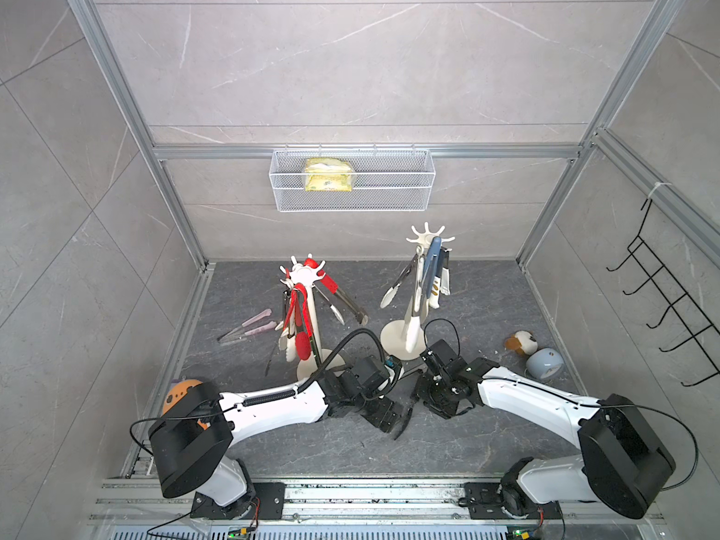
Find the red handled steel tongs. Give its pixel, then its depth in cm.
(358, 314), 85.3 cm
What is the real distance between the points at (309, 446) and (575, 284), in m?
0.898
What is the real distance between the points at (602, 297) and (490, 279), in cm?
33.3
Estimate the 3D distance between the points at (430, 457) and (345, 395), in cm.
36.3
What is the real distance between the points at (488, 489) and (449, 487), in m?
0.084
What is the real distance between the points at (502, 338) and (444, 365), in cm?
43.1
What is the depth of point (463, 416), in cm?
87.8
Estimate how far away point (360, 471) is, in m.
0.793
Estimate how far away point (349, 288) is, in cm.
115.4
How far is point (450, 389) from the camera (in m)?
0.660
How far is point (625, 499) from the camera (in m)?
0.421
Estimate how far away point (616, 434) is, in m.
0.484
